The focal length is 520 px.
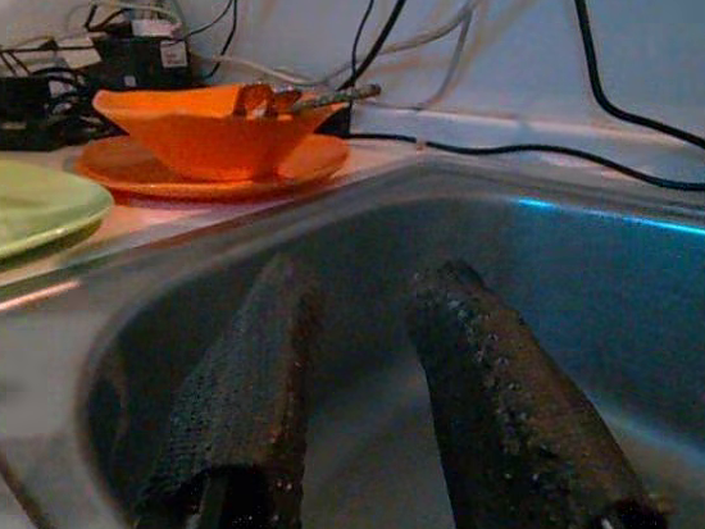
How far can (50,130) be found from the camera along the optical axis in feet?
1.643

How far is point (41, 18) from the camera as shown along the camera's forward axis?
0.698 metres

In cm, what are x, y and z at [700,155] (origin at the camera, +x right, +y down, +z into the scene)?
(24.4, -7.7, 36.3)

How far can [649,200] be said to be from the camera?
339mm

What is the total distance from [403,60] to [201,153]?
0.246 m

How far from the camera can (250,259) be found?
0.911ft

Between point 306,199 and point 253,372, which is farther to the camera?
point 306,199

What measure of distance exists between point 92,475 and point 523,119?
419mm

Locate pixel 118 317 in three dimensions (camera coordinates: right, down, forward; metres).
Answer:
(-0.098, 0.022, 0.210)

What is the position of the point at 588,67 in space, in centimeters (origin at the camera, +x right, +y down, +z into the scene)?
(18.0, -15.0, 38.7)

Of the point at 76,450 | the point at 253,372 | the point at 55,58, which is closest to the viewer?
the point at 253,372

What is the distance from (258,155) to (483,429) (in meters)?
0.317

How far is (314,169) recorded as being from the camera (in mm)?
377

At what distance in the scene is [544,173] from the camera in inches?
15.78

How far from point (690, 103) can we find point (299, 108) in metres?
0.280

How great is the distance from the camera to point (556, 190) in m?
0.364

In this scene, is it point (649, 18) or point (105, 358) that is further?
point (649, 18)

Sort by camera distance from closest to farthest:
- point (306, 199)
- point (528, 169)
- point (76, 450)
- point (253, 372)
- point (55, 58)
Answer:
point (253, 372) → point (76, 450) → point (306, 199) → point (528, 169) → point (55, 58)

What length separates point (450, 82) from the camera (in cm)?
47.2

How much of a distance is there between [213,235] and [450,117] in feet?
0.928

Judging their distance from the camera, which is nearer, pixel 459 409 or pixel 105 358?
pixel 459 409

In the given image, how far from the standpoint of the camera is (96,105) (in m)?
0.365

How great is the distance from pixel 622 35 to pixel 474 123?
13.1 cm
